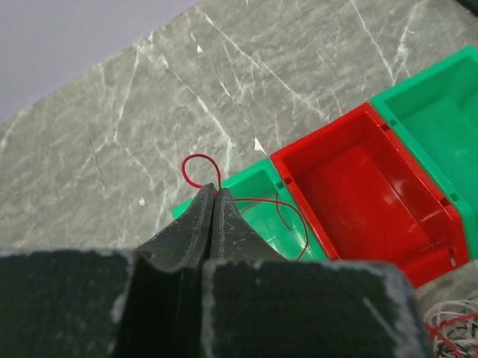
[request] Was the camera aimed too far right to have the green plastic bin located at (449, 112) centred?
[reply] no
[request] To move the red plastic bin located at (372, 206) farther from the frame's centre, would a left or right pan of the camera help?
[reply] left
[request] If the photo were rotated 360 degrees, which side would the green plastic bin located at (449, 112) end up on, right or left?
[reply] right
